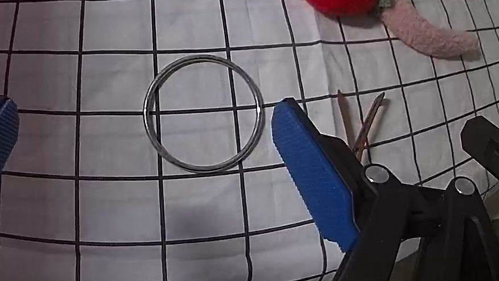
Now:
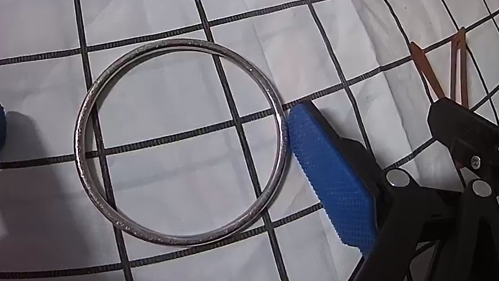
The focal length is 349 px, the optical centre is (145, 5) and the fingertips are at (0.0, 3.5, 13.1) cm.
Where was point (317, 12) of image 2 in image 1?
[297, 53]
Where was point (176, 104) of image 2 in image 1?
[203, 92]
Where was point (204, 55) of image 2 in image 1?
[224, 67]
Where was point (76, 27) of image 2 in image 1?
[151, 37]
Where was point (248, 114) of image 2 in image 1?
[242, 105]
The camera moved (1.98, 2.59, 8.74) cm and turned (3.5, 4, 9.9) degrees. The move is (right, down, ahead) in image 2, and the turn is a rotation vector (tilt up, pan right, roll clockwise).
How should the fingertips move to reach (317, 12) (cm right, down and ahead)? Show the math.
Match in image 1: (297, 53)
Lens distortion: too large to triangulate
Depth ≈ 13.3 cm
Right of the camera ≈ 7.2 cm
Down from the camera ≈ 0.3 cm
From the fingertips = (right, down, depth) - fingertips = (7.2, 0.3, 13.3) - (0.0, 3.5, 13.1) = (7.2, -3.2, 0.2) cm
If I closed now, would that point be between the fingertips? no
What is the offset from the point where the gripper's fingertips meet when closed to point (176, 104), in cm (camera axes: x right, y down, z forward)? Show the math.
Match in image 1: (203, 92)
Lens distortion: too large to triangulate
Depth ≈ 11.5 cm
Right of the camera ≈ 1.1 cm
Down from the camera ≈ 3.4 cm
From the fingertips = (right, down, depth) - fingertips = (1.1, 3.4, 11.5) - (0.0, 3.5, 13.1) = (1.1, -0.1, -1.6) cm
If I closed now, would that point be between the fingertips? yes
